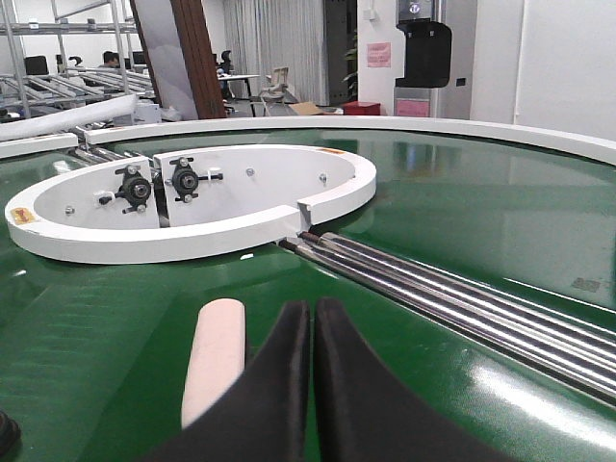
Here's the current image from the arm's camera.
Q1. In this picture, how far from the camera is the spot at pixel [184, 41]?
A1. 196.7 centimeters from the camera.

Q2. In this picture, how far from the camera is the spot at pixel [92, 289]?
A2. 55.6 centimeters from the camera.

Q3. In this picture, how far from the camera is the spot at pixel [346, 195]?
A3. 74.2 centimeters from the camera.

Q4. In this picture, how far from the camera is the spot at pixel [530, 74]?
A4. 340.2 centimeters from the camera.

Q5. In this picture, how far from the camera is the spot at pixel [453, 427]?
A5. 6.5 centimeters from the camera.

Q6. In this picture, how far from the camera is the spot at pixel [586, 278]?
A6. 53.3 centimeters from the camera.

